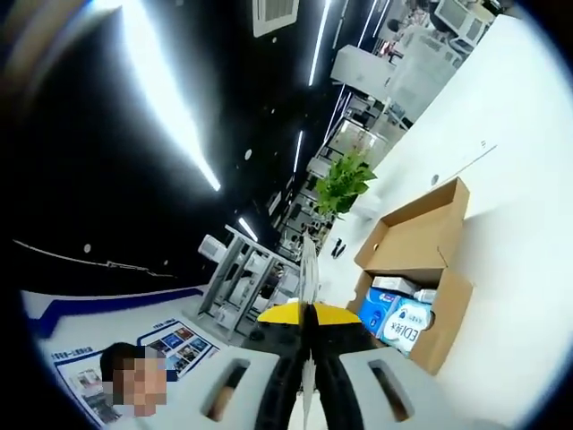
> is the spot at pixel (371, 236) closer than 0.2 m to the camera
No
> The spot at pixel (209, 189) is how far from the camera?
2.76 m
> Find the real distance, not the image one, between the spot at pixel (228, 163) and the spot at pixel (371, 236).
2.91 m
